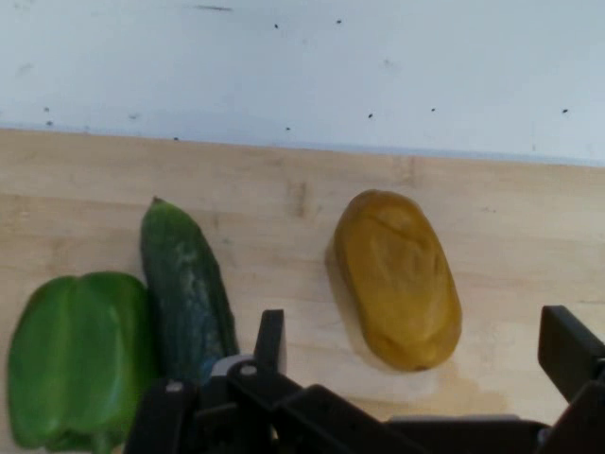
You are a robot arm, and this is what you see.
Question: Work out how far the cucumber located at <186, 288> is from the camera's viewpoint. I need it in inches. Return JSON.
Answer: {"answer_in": 11.2}

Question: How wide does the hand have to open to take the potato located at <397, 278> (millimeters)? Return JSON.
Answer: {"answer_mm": 47}

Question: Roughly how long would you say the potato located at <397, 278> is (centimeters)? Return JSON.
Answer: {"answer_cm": 9.1}

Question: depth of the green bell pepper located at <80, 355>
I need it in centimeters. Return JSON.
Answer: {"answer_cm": 25.6}

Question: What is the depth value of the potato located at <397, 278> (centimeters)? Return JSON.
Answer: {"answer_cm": 26.0}

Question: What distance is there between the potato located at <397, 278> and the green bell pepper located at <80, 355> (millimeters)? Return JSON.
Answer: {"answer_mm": 145}

